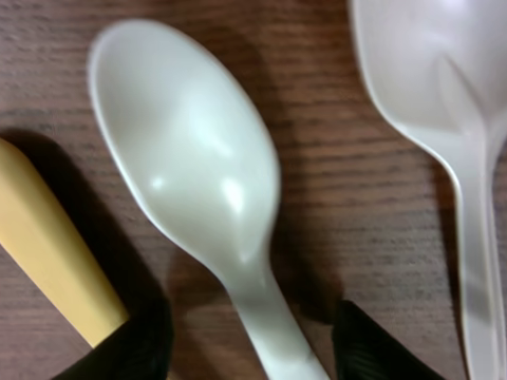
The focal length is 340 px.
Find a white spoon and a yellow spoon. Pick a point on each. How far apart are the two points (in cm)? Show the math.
White spoon: at (196, 158), depth ~ 7.7 cm
Yellow spoon: at (33, 232), depth ~ 8.5 cm
Gap in the image plane ~ 4.6 cm
Depth gap = 8.5 - 7.7 = 0.8 cm
Straight-line distance = sqrt(gap in the image plane**2 + depth gap**2) = sqrt(4.6**2 + 0.8**2) = 4.7 cm
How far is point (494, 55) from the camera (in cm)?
7.1
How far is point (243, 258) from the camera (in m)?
0.089
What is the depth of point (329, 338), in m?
0.103
